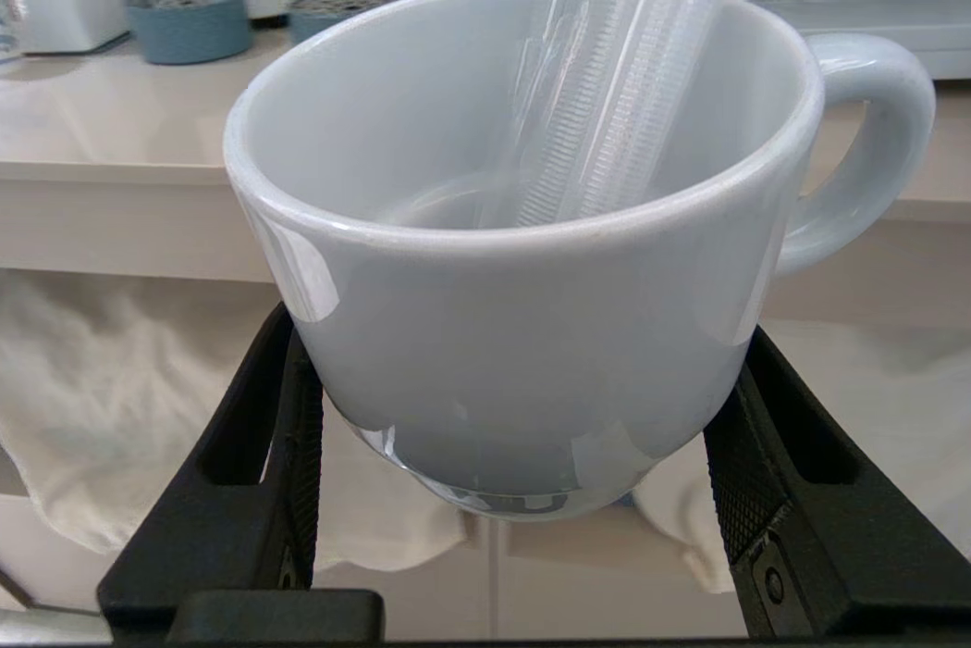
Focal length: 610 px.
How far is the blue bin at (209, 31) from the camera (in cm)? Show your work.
Actual span ≈ 10.9 cm
Edges: (136, 36), (249, 29)
Apparent span = √((249 - 136)² + (36 - 29)²) = 113 px
Depth = focal length × actual span / apparent span = 610 × 10.9 / 113 = 58.8 cm
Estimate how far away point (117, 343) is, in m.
0.76
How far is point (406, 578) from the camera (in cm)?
79.0
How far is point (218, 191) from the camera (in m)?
0.43
